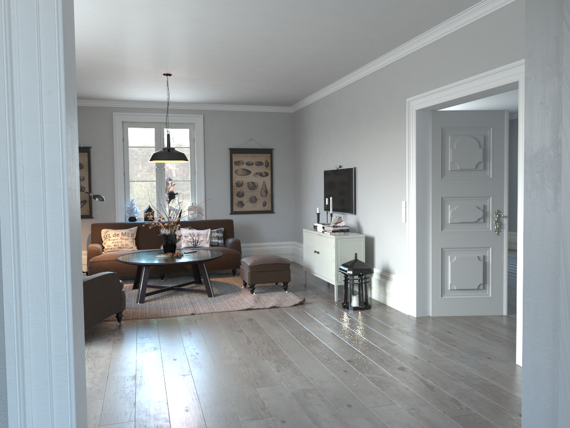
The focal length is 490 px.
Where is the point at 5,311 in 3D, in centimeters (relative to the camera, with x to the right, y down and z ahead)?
(-60, 22, 106)

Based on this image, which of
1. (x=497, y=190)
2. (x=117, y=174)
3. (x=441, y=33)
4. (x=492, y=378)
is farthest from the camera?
(x=117, y=174)

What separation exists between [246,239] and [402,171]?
405cm

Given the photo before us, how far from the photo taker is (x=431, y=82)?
4.64m

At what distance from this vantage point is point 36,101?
1080 mm

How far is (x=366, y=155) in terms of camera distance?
599cm

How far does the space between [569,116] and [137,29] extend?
384 cm

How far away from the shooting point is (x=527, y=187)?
1723 mm

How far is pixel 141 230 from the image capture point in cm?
752

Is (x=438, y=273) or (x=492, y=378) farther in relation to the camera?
(x=438, y=273)

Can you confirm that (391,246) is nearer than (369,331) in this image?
No

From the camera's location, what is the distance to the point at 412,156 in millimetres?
4942

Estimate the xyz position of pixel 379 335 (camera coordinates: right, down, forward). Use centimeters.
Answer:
(84, 111, 437)

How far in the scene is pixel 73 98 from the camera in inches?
49.3

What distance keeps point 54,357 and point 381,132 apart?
494cm

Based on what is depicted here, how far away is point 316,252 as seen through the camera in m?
6.27

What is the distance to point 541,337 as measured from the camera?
1677mm

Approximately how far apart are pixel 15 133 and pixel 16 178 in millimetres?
96

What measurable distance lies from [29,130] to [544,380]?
67.9 inches

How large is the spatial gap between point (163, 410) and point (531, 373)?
2.10 m

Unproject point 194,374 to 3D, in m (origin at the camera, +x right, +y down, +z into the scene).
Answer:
(-0.64, 1.16, 3.51)

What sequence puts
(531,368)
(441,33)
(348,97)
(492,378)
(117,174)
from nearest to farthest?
(531,368) → (492,378) → (441,33) → (348,97) → (117,174)

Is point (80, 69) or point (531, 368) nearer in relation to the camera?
point (531, 368)
